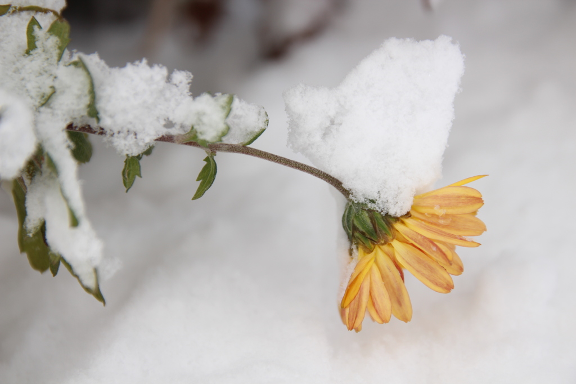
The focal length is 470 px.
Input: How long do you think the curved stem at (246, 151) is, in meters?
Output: 0.068
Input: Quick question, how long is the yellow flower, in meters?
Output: 0.049
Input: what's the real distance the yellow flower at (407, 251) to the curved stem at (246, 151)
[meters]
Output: 0.047
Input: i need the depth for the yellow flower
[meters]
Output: 0.118
